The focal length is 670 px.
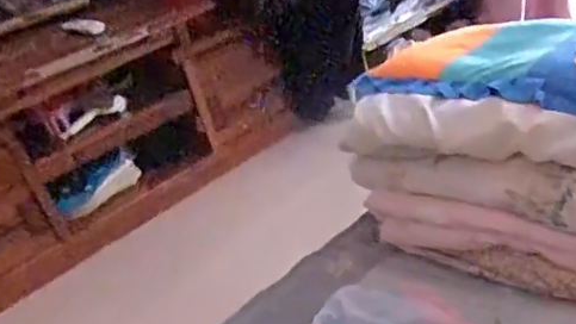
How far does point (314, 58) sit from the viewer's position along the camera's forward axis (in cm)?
228.6

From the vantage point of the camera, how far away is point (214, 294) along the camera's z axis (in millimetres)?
2412

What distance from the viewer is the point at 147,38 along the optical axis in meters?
2.06

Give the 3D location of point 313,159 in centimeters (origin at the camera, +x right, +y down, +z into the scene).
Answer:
(9.8, -0.9, 243.4)

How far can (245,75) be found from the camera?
2235 millimetres

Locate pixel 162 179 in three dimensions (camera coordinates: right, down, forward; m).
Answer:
(-0.372, 0.060, 2.237)

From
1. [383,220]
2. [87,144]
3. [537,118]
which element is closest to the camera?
[537,118]

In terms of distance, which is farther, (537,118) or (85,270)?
(85,270)

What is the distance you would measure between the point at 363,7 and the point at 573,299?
1628 mm

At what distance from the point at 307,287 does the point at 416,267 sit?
0.18 meters

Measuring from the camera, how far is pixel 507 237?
916mm

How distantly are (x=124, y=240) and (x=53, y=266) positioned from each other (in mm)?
212

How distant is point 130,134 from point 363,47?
84.0cm

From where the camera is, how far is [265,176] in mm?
2384

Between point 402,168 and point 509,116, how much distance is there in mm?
240

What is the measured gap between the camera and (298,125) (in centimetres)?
237.4

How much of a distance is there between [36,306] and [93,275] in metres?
0.17

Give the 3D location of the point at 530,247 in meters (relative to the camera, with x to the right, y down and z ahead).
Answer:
(0.336, 0.117, 0.888)

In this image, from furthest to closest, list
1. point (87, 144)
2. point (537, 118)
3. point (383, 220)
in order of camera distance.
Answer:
point (87, 144), point (383, 220), point (537, 118)

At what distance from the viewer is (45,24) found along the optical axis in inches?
86.69

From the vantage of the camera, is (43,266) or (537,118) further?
(43,266)

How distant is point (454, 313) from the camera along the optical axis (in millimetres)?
909
